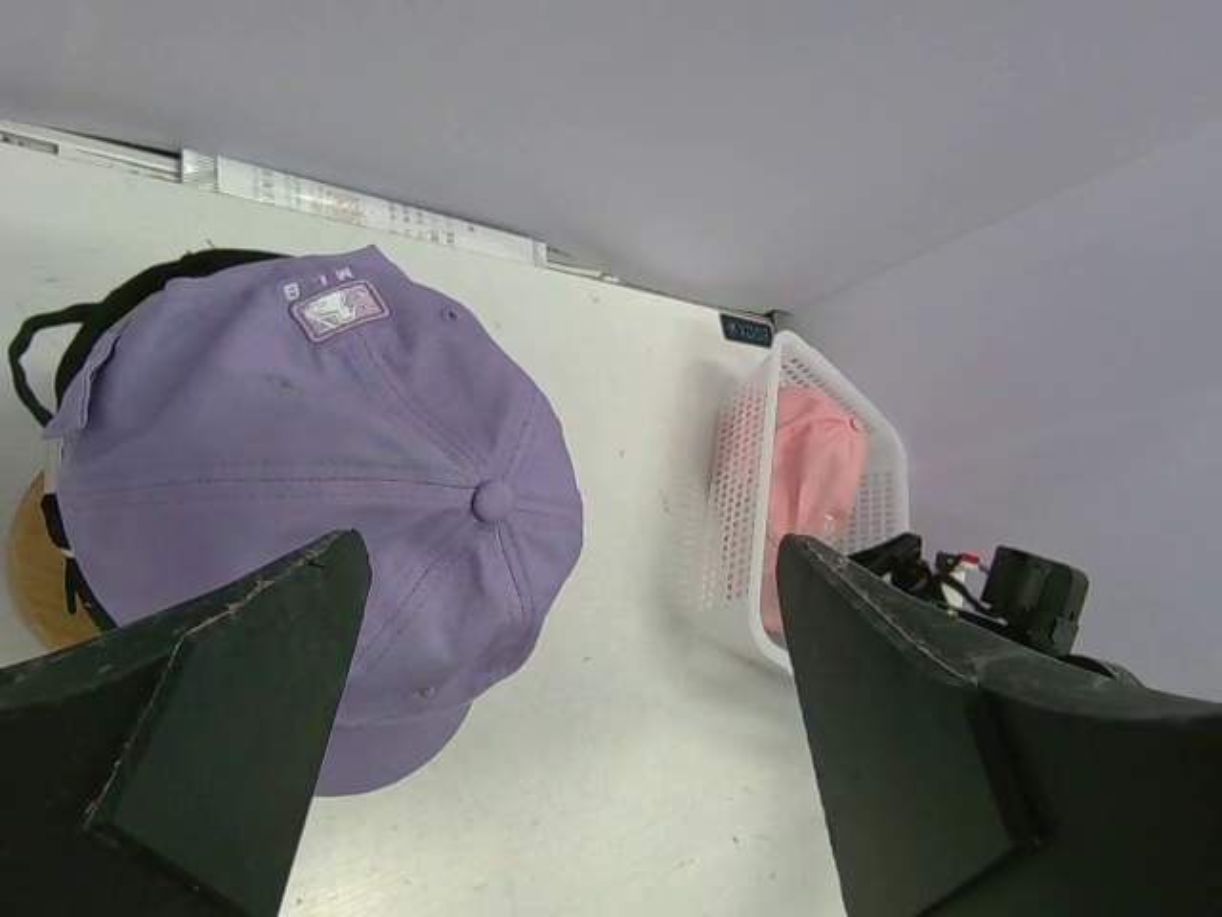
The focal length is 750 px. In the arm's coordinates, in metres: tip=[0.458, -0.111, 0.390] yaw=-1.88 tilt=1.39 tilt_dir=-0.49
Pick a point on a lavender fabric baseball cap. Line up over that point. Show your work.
Lavender fabric baseball cap: pixel (281, 402)
Spot straight below the gripper: (119, 707)
Offset right in the image ≈ -0.029 m (as if seen from straight overhead; perspective puts the point's pixel right of the landing spot)
Offset up in the image ≈ 0.065 m
Image right, in the arm's axes = (cos(yaw), sin(yaw)) = (cos(-1.88), sin(-1.88)) = (-0.304, -0.953)
Image up, in the arm's axes = (-sin(yaw), cos(yaw)) = (0.953, -0.304)
Move = offset right * image right + offset up * image up = -0.029 * (-0.304, -0.953) + 0.065 * (0.953, -0.304) = (0.071, 0.008) m
Target = tip + move = (0.458, -0.111) + (0.071, 0.008) = (0.529, -0.103) m
Length of the move = sqrt(0.071^2 + 0.008^2) = 0.071 m
Lined up already (within 0.02 m)? 0.071 >= 0.02, so no
